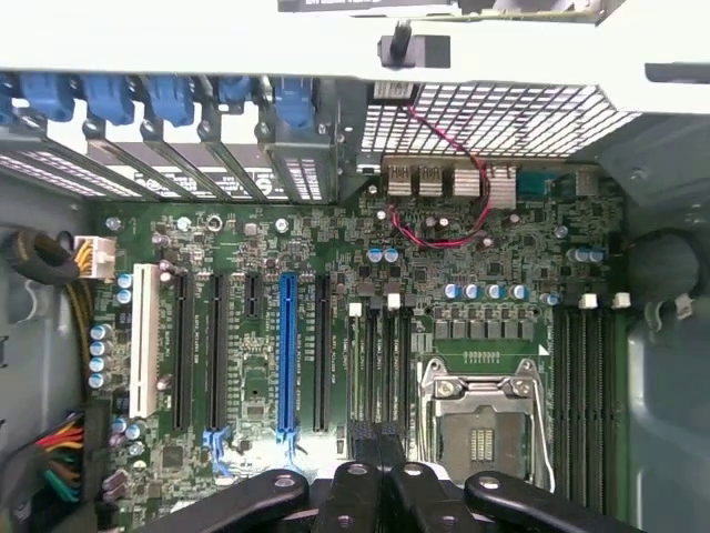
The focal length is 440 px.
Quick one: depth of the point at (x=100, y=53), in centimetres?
Maybe 11.2 centimetres.
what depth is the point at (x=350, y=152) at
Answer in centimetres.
About 22.8 centimetres from the camera.
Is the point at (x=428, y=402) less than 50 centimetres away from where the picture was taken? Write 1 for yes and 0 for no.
1
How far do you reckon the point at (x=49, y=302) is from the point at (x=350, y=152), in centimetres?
~17.6 centimetres
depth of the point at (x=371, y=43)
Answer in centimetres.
It's roughly 11.5 centimetres from the lens.
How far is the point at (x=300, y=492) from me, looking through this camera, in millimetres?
89 millimetres from the camera.
